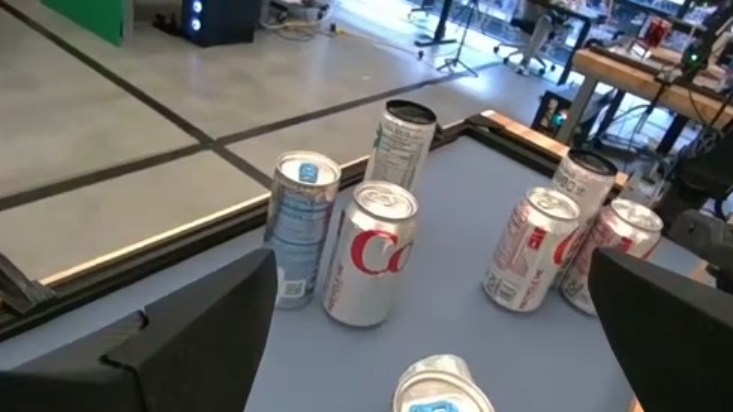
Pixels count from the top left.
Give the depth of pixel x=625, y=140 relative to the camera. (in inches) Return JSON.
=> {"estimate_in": 86.5}
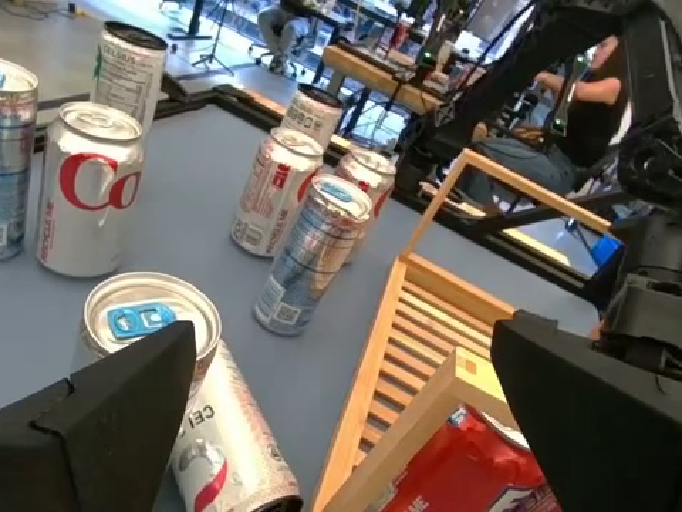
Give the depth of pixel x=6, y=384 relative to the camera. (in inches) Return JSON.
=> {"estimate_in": 9.9}
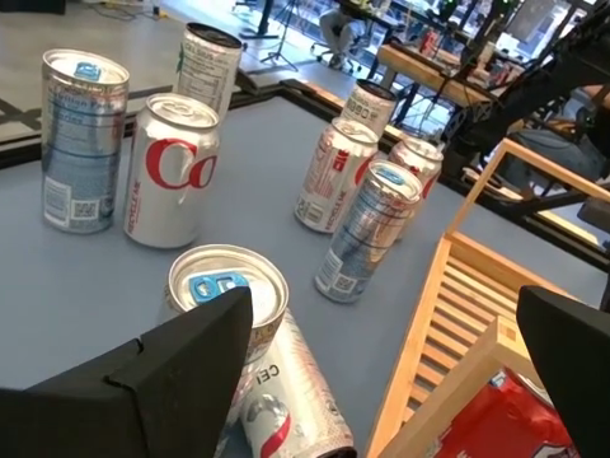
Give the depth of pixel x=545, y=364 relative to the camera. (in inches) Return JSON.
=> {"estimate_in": 3.4}
